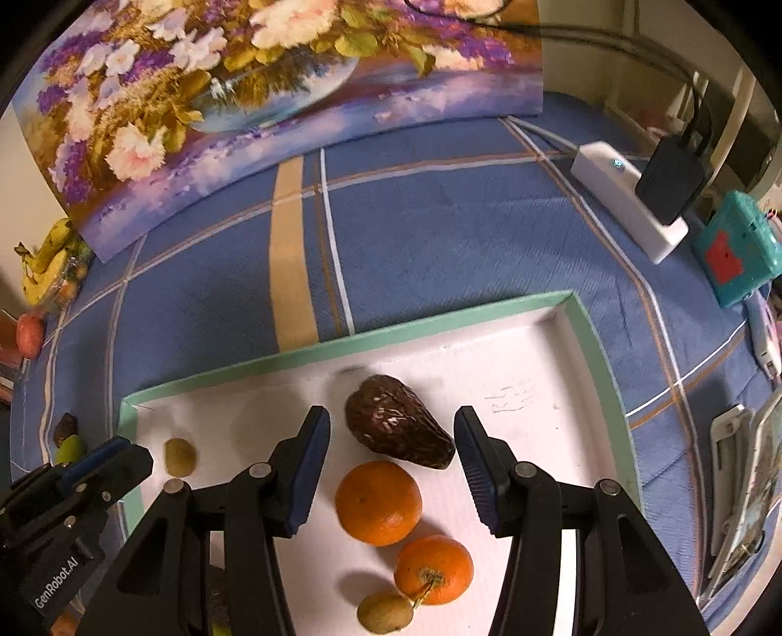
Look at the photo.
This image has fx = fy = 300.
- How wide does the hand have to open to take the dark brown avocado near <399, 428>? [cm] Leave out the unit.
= 3.0
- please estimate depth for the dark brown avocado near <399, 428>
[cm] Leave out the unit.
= 12.0
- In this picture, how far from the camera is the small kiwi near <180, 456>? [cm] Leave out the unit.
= 13.8
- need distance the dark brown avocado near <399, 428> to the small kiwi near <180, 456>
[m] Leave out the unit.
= 0.136
